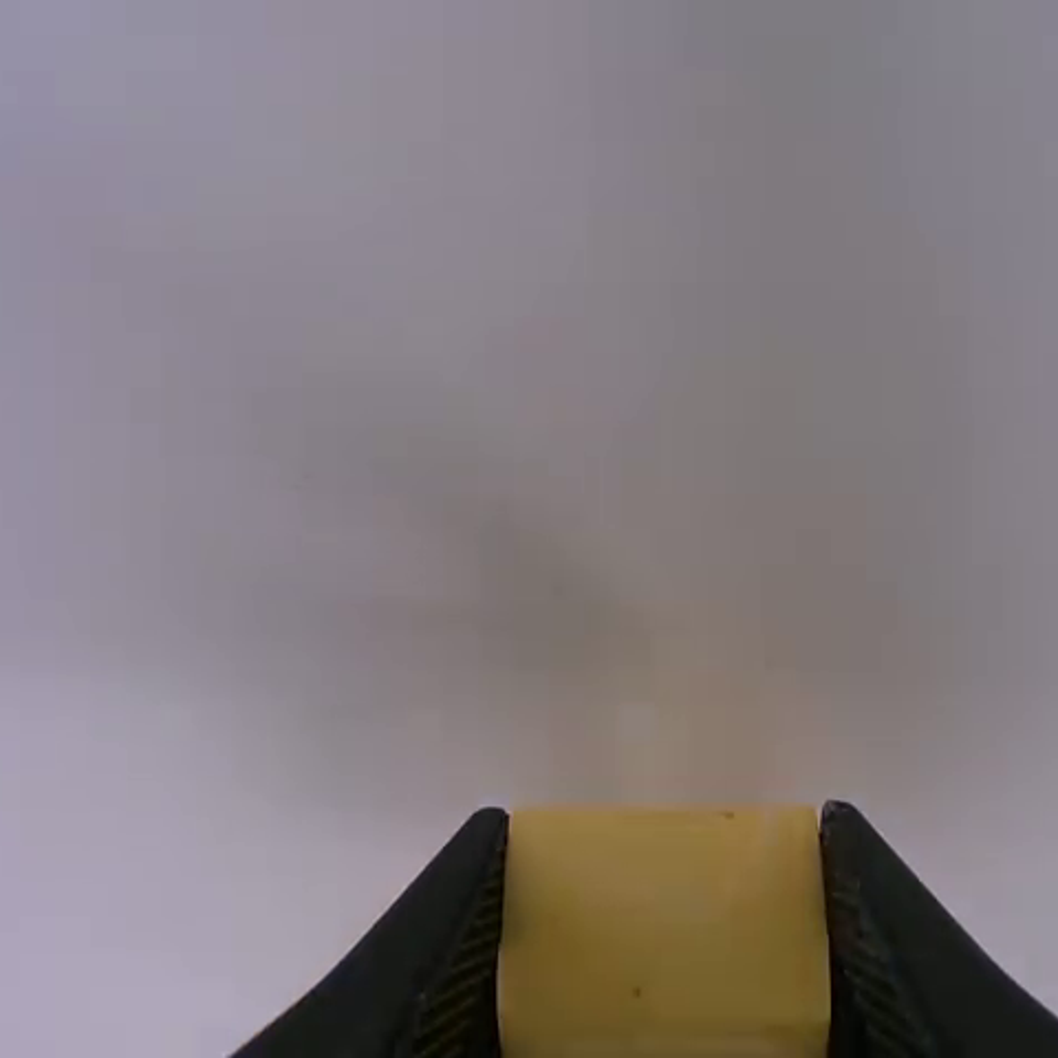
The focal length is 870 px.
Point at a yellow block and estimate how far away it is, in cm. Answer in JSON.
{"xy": [662, 931], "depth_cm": 8.3}
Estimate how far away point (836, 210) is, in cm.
8.7
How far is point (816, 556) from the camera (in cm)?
10.6
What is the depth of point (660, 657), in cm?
11.6
